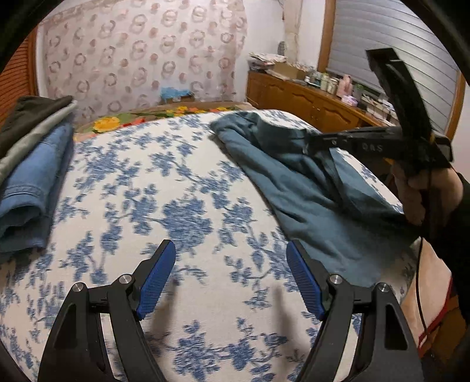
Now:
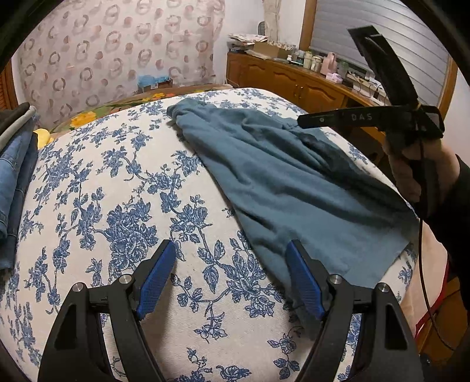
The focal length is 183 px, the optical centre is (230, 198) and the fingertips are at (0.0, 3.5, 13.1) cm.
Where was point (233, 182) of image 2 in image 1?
[273, 189]
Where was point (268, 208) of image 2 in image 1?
[301, 211]
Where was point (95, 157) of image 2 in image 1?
[143, 157]
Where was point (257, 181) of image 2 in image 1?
[291, 189]
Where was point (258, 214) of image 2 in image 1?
[295, 213]
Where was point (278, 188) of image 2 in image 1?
[307, 196]
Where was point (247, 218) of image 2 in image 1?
[287, 217]
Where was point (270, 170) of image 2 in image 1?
[300, 182]
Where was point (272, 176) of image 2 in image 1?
[302, 187]
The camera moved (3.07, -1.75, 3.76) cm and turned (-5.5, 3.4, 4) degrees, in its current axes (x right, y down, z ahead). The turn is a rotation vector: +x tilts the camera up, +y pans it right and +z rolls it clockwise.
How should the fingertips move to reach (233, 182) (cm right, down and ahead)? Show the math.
In image 1: (273, 189)
Lens distortion: small
With the camera's turn undone = (273, 189) rotated by (5.5, -3.4, -4) degrees = (261, 169)
Shift in x = 261 - 233 = 28 px
Pixels from centre = 261 - 230 = 31 px
Depth = (focal length * move right - pixels from centre * move ahead) / shift = (183 * 3.07 - 31 * 3.76) / 28 = (561.81 - 116.56) / 28 = 445.25 / 28 = 15.9 cm
Right of the camera = (x - centre x) * depth / focal length = (233 - 230) * 15.9 / 183 = 0.3 cm
Down from the camera = (y - centre y) * depth / focal length = (182 - 198) * 15.9 / 183 = -1.4 cm
From the fingertips = (right, down, depth) - fingertips = (0.3, -1.4, 15.9) - (0.0, 3.5, 13.1) = (0.3, -4.9, 2.8) cm
Is that point where the fingertips would close? no
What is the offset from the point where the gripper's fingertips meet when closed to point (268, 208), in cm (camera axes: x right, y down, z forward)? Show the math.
In image 1: (301, 211)
Lens distortion: too large to triangulate
Depth ~ 14.6 cm
Right of the camera = (x - centre x) * depth / focal length = (268 - 230) * 14.6 / 183 = 3.0 cm
Down from the camera = (y - centre y) * depth / focal length = (208 - 198) * 14.6 / 183 = 0.8 cm
From the fingertips = (right, down, depth) - fingertips = (3.0, 0.8, 14.6) - (0.0, 3.5, 13.1) = (3.0, -2.7, 1.5) cm
Is that point where the fingertips would close? no
